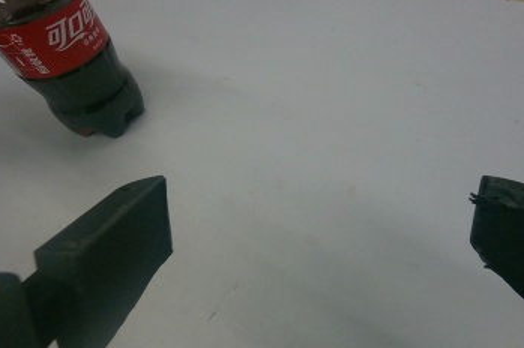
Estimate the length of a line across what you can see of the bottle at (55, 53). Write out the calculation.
True span ≈ 6.3 cm
Edge pixels: (24, 82), (96, 16)
Span in pixels = √((96 - 24)² + (82 - 16)²) = 98 px
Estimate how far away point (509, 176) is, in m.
0.209
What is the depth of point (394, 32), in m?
0.306
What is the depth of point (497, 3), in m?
0.319
